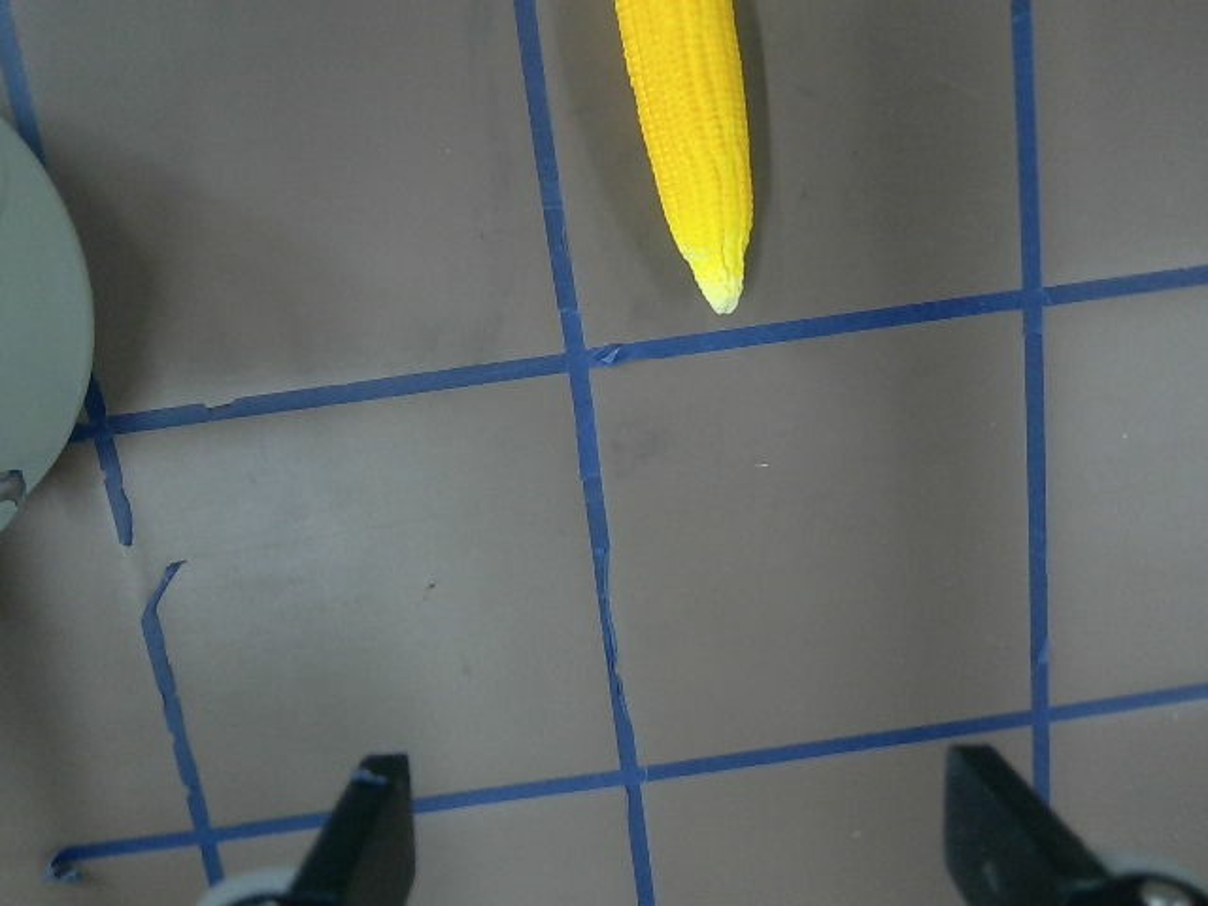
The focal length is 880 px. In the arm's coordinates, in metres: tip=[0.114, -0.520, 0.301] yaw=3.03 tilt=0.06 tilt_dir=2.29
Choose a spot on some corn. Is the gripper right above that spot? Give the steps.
Corn: pixel (682, 42)
Where the gripper would land: (609, 482)
Offset right in the image ~ 0.034 m
Offset up in the image ~ 0.201 m
Image right, in the arm's axes = (cos(yaw), sin(yaw)) = (cos(3.03), sin(3.03)) = (-0.994, 0.111)
Image up, in the arm's axes = (-sin(yaw), cos(yaw)) = (-0.111, -0.994)
Move = offset right * image right + offset up * image up = 0.034 * (-0.994, 0.111) + 0.201 * (-0.111, -0.994) = (-0.056, -0.196) m
Goal = tip + move = (0.114, -0.520) + (-0.056, -0.196) = (0.058, -0.716) m
Length of the move = sqrt((-0.056)**2 + (-0.196)**2) = 0.204 m
Lined up (within 0.02 m)? 0.204 >= 0.02, so no
